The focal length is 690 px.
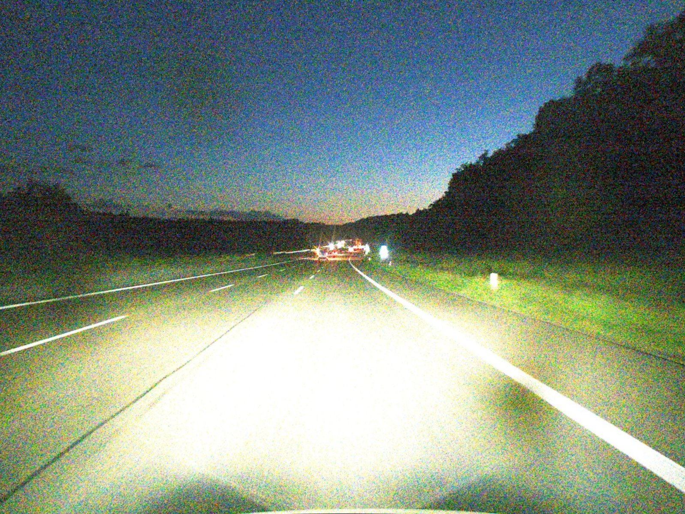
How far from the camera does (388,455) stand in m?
5.54

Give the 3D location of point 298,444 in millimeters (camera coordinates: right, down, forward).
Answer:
(-367, 1491, 5786)

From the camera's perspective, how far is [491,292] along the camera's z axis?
84.5ft

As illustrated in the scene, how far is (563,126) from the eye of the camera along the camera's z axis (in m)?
79.4

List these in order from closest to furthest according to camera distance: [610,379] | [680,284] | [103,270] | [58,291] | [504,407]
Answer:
[504,407]
[610,379]
[680,284]
[58,291]
[103,270]

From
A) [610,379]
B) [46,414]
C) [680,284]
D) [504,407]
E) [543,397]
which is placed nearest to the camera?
[46,414]

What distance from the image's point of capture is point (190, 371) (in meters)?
9.30

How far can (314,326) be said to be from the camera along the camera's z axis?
51.6 ft

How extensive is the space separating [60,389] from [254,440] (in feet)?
10.6

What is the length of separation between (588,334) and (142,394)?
10.4m

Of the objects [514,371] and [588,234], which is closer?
[514,371]

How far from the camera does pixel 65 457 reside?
5.31 metres

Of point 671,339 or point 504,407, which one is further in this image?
point 671,339

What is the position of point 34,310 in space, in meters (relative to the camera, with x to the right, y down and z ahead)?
(-8.20, 1.37, 18.43)

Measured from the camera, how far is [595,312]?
16.8m

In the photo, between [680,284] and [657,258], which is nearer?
[680,284]

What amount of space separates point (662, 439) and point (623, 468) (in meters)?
1.11

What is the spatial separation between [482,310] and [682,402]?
13522 mm

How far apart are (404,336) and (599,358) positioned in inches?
157

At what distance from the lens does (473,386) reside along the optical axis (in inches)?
337

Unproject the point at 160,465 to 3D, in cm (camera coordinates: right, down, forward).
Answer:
(-136, 148, 515)

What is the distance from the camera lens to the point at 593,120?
232ft

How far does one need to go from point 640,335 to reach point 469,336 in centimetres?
322
